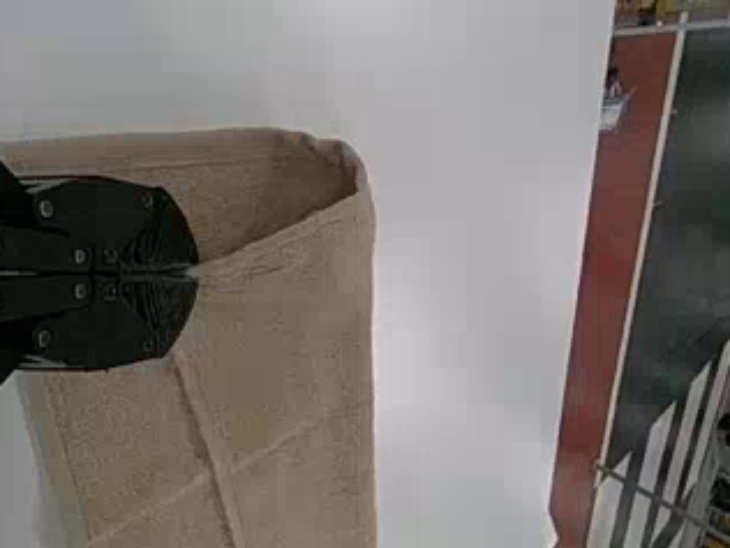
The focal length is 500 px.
Using depth, how far is pixel column 209, row 447 from pixel column 710, row 486?
807 centimetres
Guess how far pixel column 710, row 486 is from the lens.
640 centimetres
What depth would a depth sensor at the camera report for pixel column 631, row 246?
282 centimetres
